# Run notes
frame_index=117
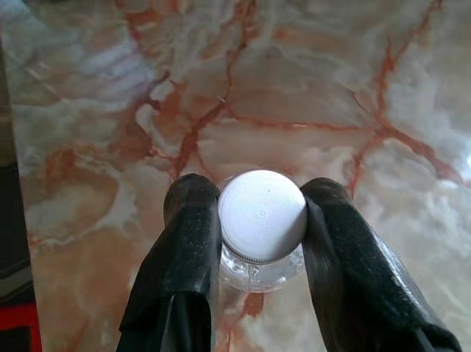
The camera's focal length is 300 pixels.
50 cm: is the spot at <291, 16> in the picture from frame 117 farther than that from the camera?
No
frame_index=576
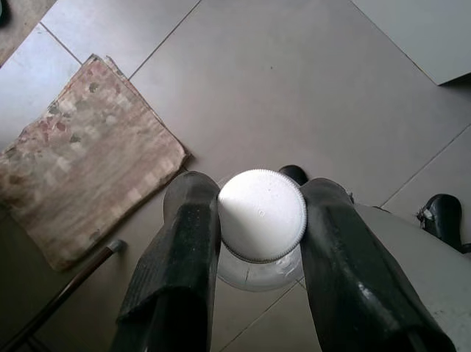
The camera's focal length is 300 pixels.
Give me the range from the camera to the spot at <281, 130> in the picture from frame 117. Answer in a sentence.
Its depth is about 27.8 cm.
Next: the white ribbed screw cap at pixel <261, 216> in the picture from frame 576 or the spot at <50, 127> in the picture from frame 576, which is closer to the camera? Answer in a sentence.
That would be the white ribbed screw cap at pixel <261, 216> in the picture from frame 576.
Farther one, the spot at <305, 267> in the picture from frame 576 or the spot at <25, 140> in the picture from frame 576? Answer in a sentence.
I think the spot at <25, 140> in the picture from frame 576.
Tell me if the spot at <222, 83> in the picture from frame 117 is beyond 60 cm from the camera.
No
